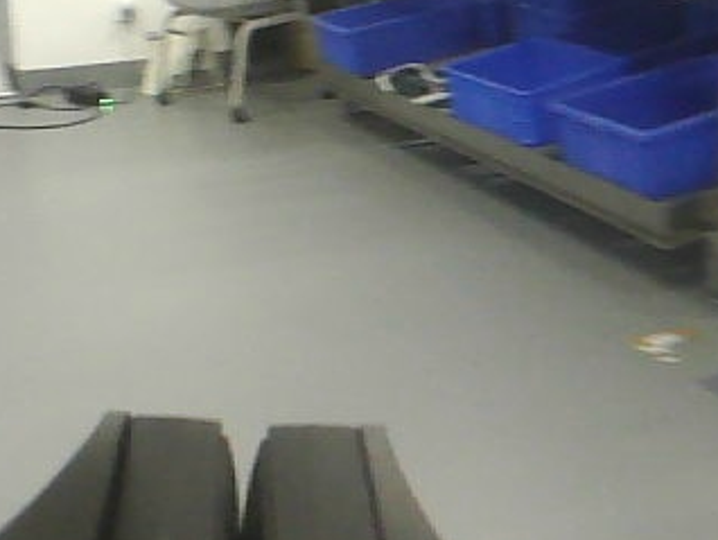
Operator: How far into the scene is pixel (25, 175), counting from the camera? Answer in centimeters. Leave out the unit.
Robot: 326.4
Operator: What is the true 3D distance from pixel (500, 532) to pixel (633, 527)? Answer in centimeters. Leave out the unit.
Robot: 19.3
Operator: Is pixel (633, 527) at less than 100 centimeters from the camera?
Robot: no
